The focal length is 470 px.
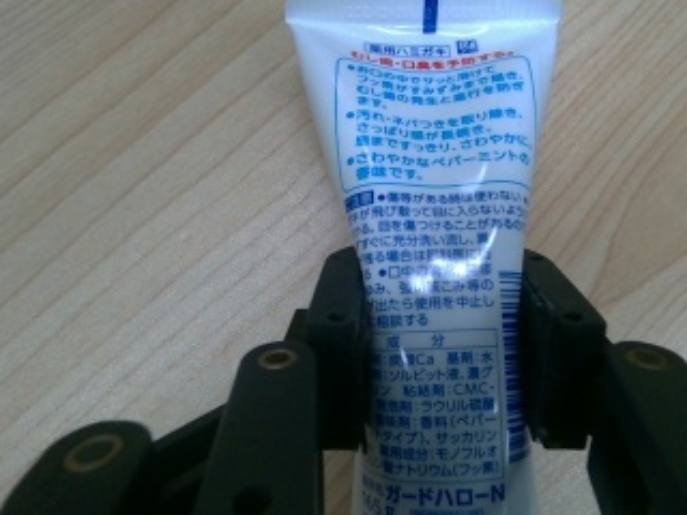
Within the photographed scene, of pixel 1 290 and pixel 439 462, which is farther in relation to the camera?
pixel 1 290

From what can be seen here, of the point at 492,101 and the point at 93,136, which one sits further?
the point at 93,136

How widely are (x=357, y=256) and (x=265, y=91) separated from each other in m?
0.06

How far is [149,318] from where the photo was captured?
0.388 feet

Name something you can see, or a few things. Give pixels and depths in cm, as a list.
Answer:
- tube (434,162): 8.3 cm

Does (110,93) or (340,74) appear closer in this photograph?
(340,74)

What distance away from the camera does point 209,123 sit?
0.399ft

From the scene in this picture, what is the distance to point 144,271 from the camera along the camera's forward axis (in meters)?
0.12

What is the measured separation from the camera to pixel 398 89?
0.09m

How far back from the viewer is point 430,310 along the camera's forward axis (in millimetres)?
79

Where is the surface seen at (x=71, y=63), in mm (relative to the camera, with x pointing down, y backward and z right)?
(-49, -124, -68)

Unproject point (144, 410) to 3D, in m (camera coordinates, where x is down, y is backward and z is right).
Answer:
(0.037, -0.117, -0.048)

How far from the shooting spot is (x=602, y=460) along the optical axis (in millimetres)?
67

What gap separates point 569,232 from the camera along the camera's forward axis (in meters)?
0.12

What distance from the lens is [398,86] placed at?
8.6 cm

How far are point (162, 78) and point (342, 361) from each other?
0.09m

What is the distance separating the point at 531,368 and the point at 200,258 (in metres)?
0.08

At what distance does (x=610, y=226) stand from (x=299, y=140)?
0.276ft
